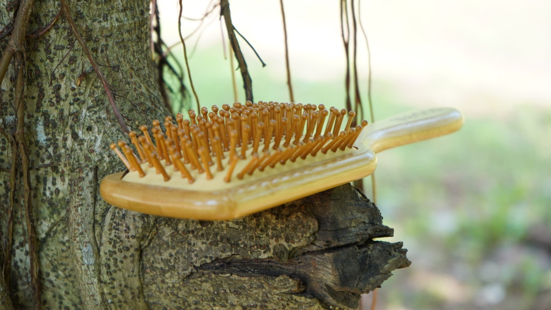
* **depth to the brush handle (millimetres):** 438
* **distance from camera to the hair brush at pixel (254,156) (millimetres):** 305
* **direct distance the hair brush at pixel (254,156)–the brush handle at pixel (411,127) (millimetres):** 164
